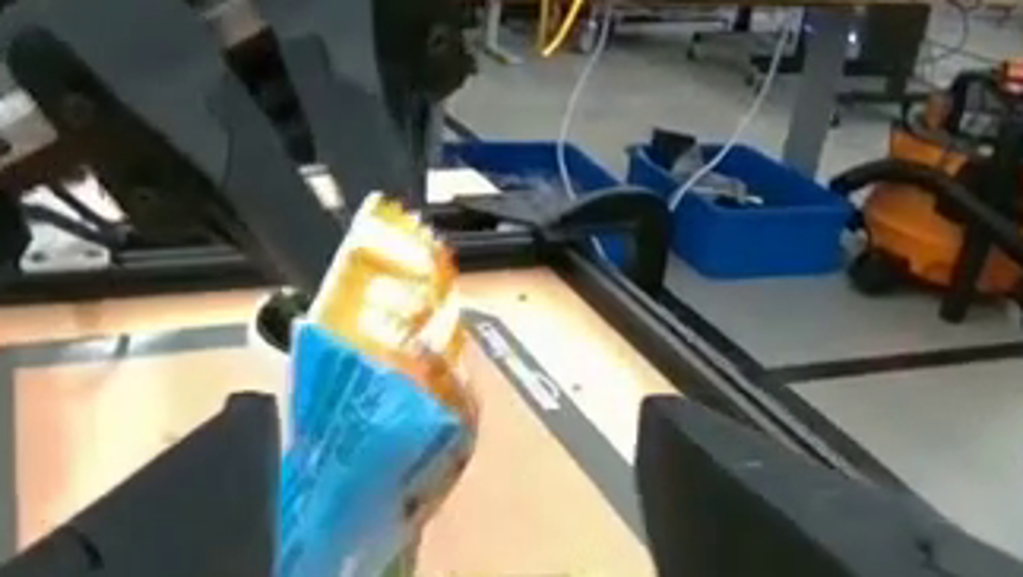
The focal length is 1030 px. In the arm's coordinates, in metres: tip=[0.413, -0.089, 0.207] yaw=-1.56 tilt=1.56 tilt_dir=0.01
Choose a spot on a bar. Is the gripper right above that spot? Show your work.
Bar: at (353, 480)
Spot straight below the gripper: below the image
Error right in the image ≈ -0.011 m
Error up in the image ≈ 0.009 m
Image right, in the arm's axes = (cos(yaw), sin(yaw)) = (cos(-1.56), sin(-1.56)) = (0.011, -1.000)
Image up, in the arm's axes = (-sin(yaw), cos(yaw)) = (1.000, 0.011)
Move = error right × image right + error up × image up = -0.011 × (0.011, -1.000) + 0.009 × (1.000, 0.011) = (0.009, 0.011) m
Goal = tip + move = (0.413, -0.089) + (0.009, 0.011) = (0.422, -0.078) m
Length of the move = √(0.009² + 0.011²) = 0.014 m
Lined up (within 0.02 m)? 0.014 < 0.02, so yes
